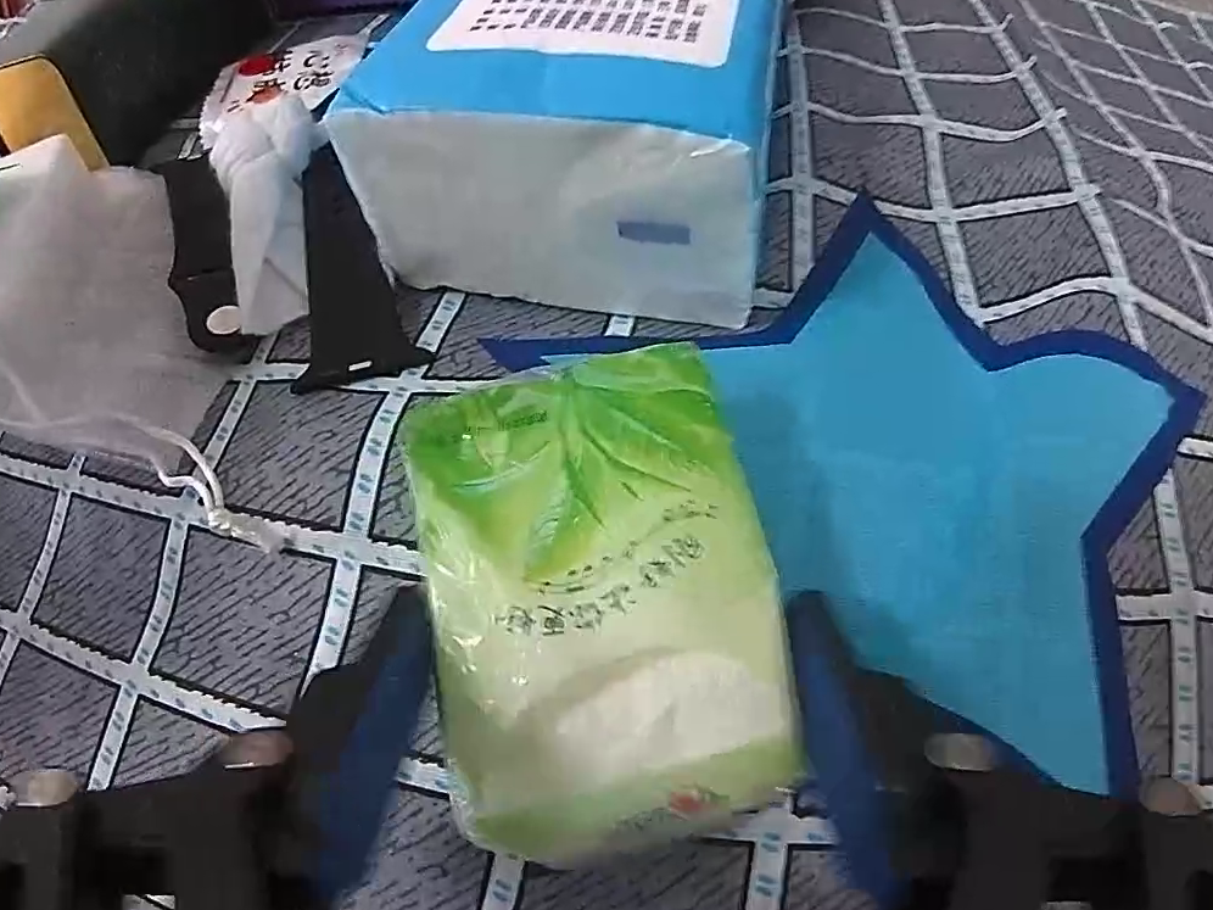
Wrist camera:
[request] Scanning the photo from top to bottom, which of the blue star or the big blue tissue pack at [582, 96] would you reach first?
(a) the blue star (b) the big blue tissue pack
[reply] (b) the big blue tissue pack
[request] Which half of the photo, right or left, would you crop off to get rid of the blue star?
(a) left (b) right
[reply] (b) right
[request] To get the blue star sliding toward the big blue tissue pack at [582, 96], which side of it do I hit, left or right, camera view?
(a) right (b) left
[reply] (a) right
